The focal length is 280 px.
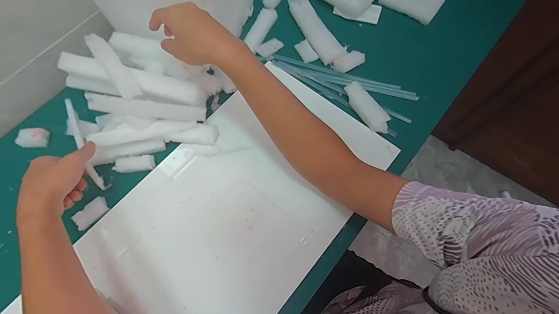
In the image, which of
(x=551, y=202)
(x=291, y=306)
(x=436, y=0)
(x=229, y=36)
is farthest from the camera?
(x=551, y=202)

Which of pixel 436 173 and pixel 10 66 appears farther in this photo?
pixel 436 173

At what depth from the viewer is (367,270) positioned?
581 millimetres

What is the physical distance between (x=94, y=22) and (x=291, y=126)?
479mm

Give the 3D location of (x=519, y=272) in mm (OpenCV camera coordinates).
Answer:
(185, 89, 214)

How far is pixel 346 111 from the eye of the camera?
0.505m

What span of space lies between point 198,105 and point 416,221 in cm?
35.0

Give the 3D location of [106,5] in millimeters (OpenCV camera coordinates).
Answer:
(-285, -250, 456)

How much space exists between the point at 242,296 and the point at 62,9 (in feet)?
1.957

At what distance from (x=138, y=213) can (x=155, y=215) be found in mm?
31

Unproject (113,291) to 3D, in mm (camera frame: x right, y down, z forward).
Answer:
(-241, 197, 403)

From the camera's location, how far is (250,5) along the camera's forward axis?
23.56 inches

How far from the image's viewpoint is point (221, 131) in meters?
0.497

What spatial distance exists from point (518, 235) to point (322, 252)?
0.808 feet

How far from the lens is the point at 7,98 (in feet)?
1.747

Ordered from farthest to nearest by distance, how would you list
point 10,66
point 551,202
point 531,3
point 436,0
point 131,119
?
point 551,202
point 531,3
point 436,0
point 10,66
point 131,119

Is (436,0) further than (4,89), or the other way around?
(436,0)

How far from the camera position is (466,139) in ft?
3.762

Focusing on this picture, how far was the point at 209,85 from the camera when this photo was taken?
494 millimetres

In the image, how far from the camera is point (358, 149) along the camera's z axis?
50.0cm

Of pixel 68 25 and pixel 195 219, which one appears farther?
pixel 68 25

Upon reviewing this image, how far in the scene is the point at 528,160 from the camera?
1036 millimetres

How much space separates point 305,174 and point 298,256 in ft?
0.416
